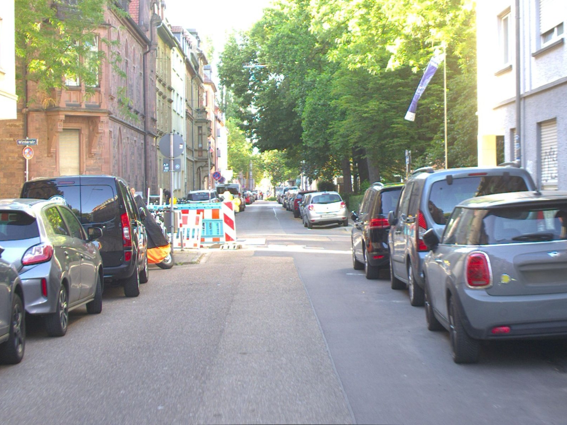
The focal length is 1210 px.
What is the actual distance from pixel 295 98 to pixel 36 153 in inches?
1476

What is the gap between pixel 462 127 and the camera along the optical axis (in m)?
50.3

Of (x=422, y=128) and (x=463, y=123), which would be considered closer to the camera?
(x=463, y=123)

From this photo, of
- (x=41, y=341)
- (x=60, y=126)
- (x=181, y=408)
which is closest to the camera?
(x=181, y=408)

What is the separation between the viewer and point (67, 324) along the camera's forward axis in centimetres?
1282

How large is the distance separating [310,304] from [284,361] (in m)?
5.36

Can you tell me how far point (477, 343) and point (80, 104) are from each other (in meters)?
38.5

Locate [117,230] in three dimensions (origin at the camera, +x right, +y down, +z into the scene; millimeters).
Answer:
(-2358, 247, 17224)

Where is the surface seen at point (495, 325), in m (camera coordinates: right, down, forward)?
(1.76, 0.93, 10.05)

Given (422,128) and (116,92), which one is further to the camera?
(422,128)

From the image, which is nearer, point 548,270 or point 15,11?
point 548,270

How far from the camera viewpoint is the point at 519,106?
27441mm

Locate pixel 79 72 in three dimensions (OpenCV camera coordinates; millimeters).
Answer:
(-7239, -4935, 43056)

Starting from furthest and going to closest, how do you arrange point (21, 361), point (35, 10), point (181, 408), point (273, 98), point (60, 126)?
point (273, 98) → point (60, 126) → point (35, 10) → point (21, 361) → point (181, 408)

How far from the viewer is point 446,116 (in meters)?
56.0

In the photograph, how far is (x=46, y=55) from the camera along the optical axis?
42132mm

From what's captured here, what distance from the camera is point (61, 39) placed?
39.2 m

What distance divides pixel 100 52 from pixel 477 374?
104 feet

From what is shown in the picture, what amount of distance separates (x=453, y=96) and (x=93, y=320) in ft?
136

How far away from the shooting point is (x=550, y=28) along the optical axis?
24.5 meters

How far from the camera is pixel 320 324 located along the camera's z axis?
13.6 m

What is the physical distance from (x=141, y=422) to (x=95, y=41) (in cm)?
3593

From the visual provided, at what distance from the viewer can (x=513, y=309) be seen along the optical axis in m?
10.0
